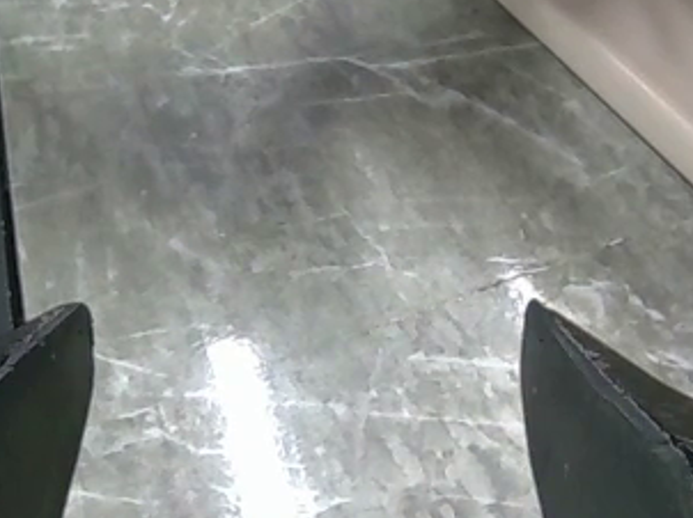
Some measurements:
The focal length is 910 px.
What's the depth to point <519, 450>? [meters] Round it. About 0.42 meters
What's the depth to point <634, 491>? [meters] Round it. About 0.09 meters
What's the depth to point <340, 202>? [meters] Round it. About 0.49 meters
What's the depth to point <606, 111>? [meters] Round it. About 0.47 meters
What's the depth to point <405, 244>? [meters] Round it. About 0.47 meters
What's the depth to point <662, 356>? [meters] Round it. About 0.42 meters
